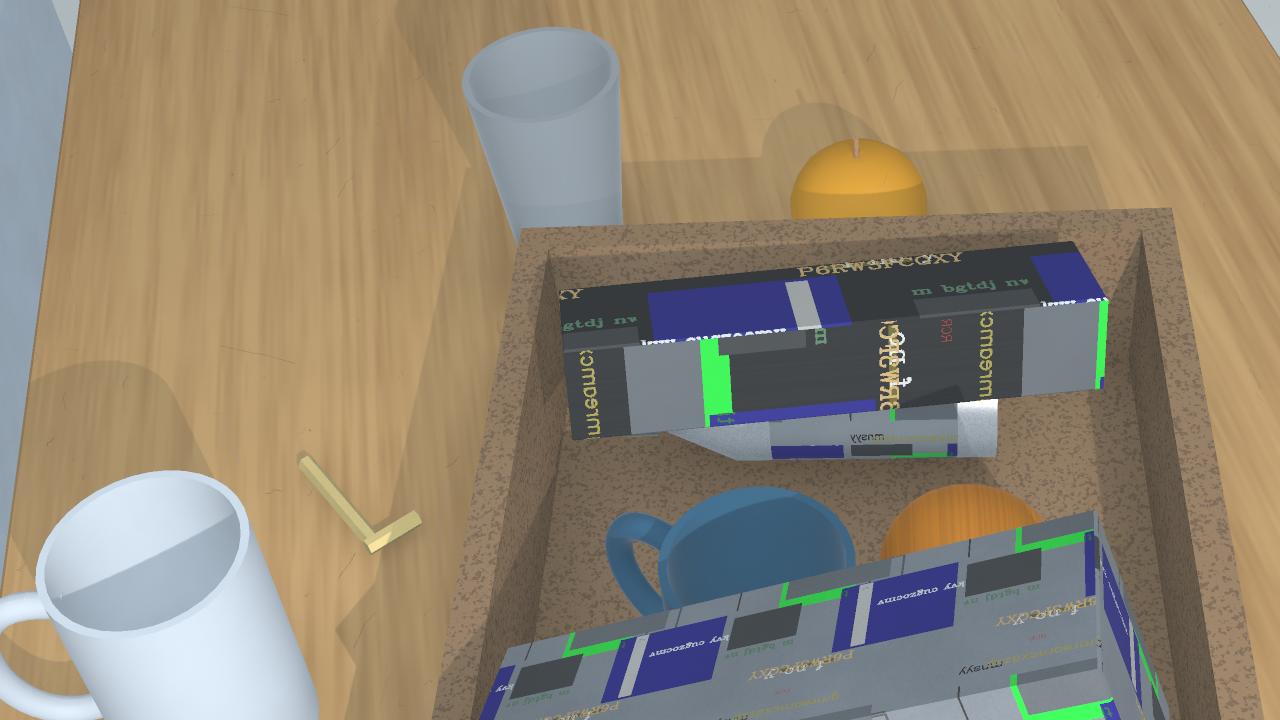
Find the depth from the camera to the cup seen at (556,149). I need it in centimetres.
Its depth is about 79.9 cm.

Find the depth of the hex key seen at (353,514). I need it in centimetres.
Its depth is about 77.2 cm.

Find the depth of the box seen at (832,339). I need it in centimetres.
Its depth is about 68.0 cm.

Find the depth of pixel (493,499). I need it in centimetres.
Its depth is about 67.7 cm.

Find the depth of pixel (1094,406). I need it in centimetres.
Its depth is about 77.4 cm.

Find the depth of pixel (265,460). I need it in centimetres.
Its depth is about 80.8 cm.

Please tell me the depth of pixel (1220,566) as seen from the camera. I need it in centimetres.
Approximately 62.2 cm.

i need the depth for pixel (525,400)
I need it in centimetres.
Roughly 71.5 cm from the viewpoint.

